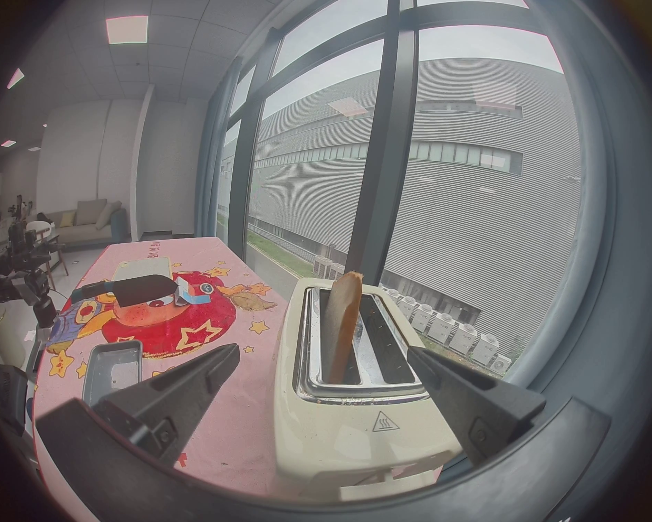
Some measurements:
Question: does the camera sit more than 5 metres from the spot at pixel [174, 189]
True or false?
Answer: False

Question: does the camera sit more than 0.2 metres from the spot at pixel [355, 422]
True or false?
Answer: False

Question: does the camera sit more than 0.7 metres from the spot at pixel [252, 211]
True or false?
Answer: True

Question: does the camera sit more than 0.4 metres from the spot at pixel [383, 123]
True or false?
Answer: True

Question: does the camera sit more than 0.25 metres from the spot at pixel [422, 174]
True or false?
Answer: True

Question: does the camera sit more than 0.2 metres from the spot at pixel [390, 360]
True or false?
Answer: False

